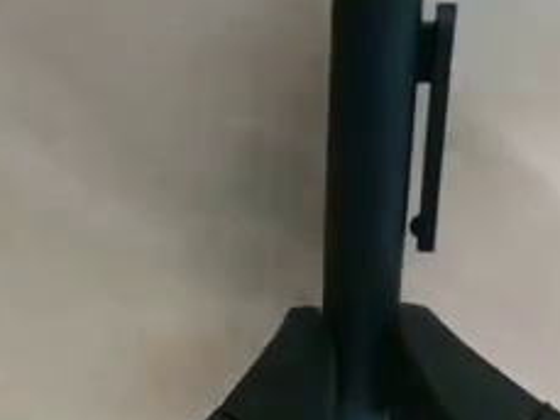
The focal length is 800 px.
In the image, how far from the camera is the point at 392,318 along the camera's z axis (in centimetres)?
10.1

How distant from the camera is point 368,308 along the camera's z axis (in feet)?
0.325

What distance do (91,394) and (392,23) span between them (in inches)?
2.80

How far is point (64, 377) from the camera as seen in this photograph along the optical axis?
0.118 m

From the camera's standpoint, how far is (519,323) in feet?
0.408

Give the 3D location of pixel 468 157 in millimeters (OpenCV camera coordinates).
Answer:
(26, -7, 110)

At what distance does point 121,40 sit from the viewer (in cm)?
9.7

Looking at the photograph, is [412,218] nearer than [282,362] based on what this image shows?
No

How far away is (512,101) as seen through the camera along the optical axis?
0.351ft

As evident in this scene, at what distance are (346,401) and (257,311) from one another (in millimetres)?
23

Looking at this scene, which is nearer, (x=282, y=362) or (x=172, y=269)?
(x=282, y=362)

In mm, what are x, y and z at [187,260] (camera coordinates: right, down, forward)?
(-13, 7, 112)

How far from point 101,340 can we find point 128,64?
0.135 ft

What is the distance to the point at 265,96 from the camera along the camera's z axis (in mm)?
102

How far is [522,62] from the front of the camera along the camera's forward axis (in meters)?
0.105

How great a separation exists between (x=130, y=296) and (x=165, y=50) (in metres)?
0.036

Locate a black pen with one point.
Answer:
(363, 123)
